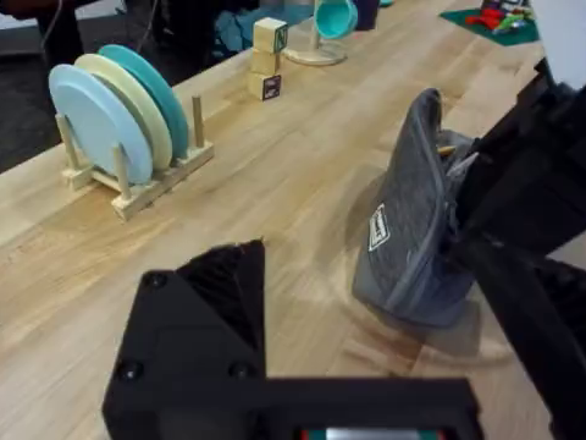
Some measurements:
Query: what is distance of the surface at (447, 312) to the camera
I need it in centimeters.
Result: Roughly 32.3 cm.
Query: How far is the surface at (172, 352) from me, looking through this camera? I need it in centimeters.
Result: Roughly 10.8 cm.
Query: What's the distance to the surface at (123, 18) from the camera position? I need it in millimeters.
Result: Roughly 3035 mm.
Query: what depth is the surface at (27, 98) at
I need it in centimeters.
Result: Roughly 210.6 cm.
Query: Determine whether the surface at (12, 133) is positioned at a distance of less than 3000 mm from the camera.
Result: Yep.
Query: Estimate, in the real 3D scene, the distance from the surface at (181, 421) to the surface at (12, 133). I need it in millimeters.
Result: Roughly 2193 mm.
